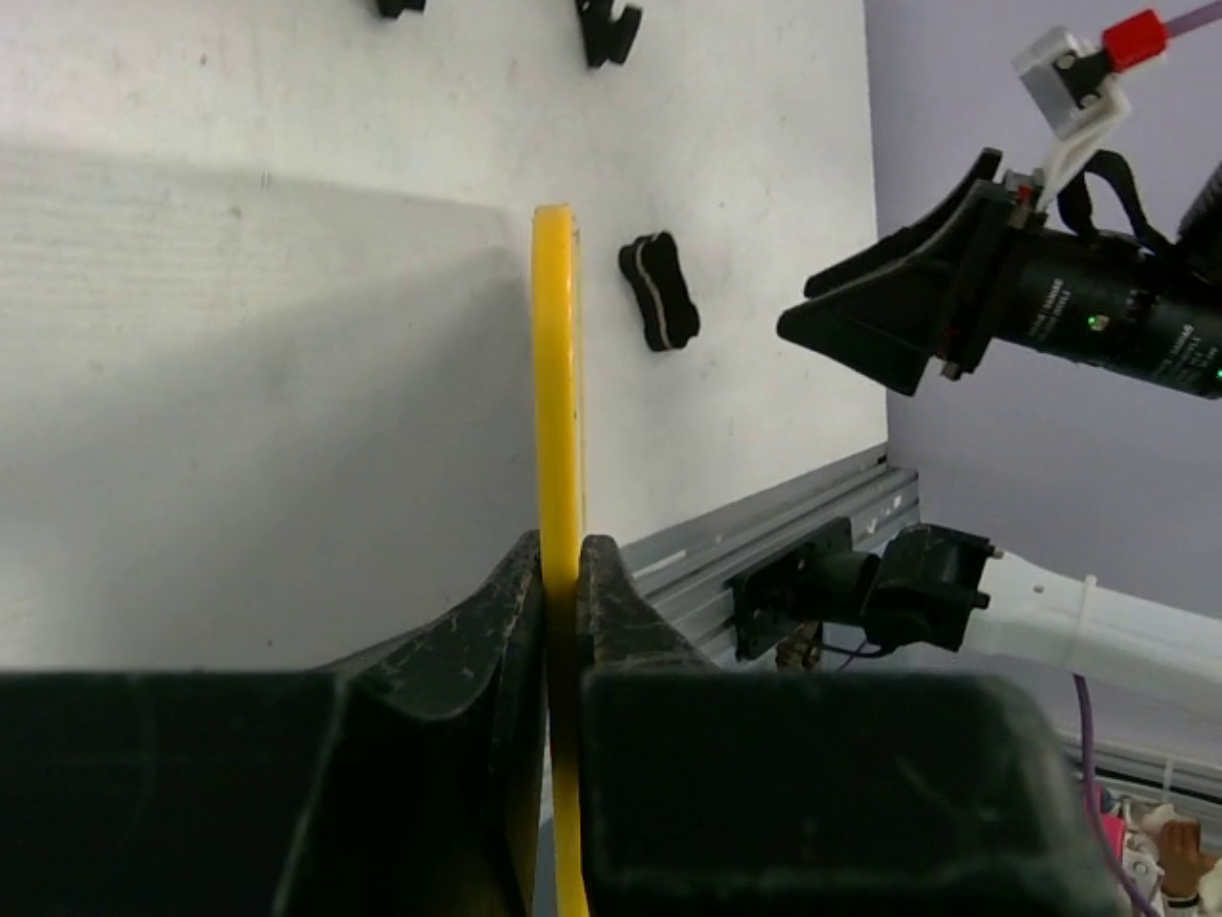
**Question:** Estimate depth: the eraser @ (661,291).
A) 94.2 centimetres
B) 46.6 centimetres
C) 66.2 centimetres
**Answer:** B)

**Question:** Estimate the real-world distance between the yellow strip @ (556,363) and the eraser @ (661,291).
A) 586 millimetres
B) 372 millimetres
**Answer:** B)

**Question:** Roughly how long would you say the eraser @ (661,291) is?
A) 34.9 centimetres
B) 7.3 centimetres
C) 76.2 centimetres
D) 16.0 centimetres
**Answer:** B)

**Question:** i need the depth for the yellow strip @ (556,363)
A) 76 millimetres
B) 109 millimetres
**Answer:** B)

